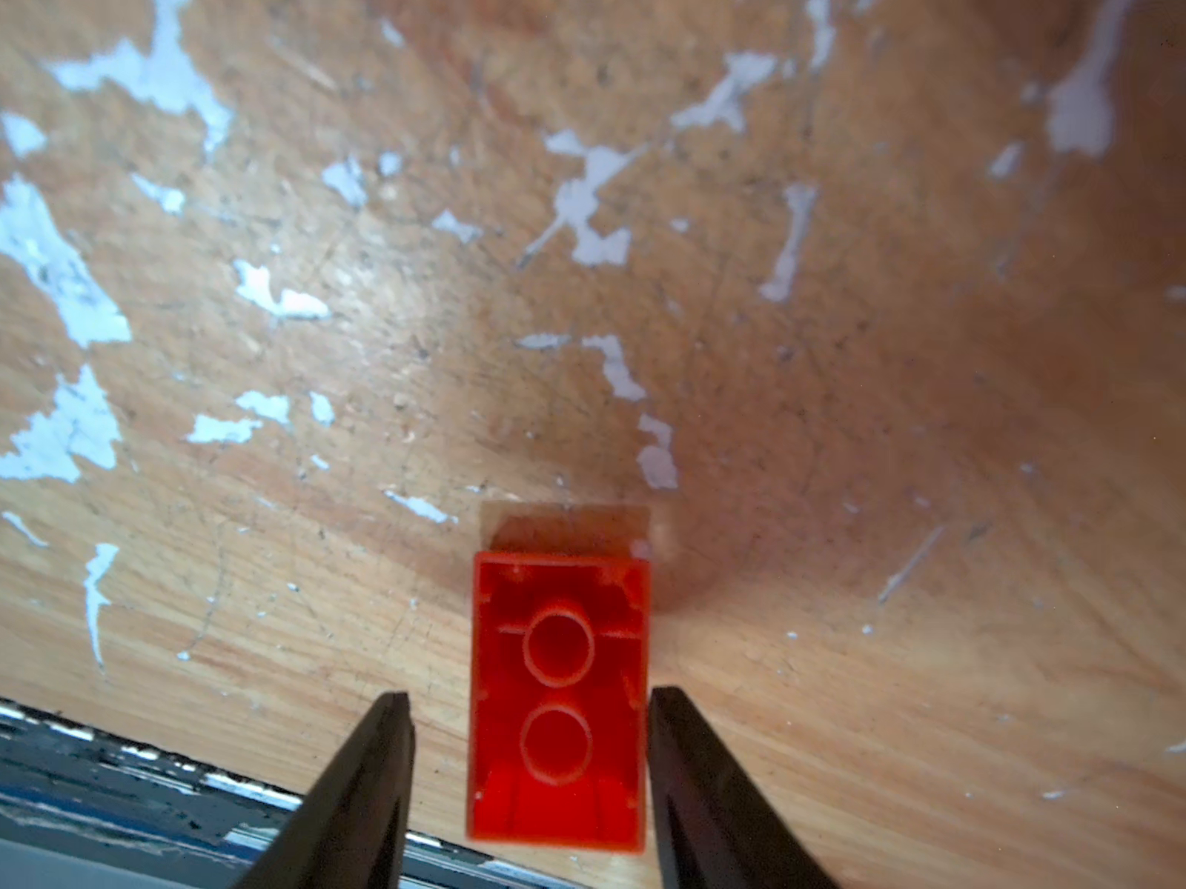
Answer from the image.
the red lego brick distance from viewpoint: 87 mm
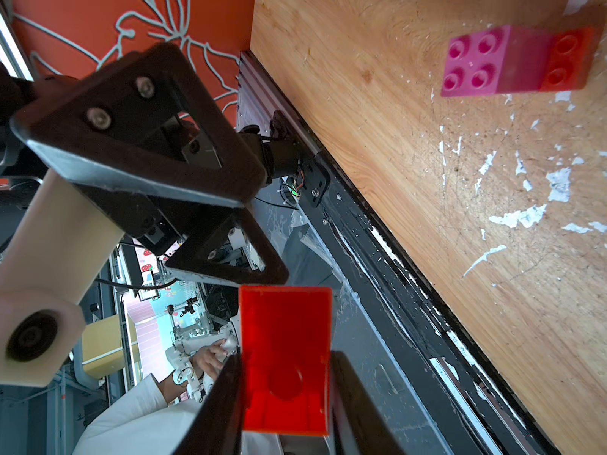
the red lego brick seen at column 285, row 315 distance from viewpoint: 90 mm
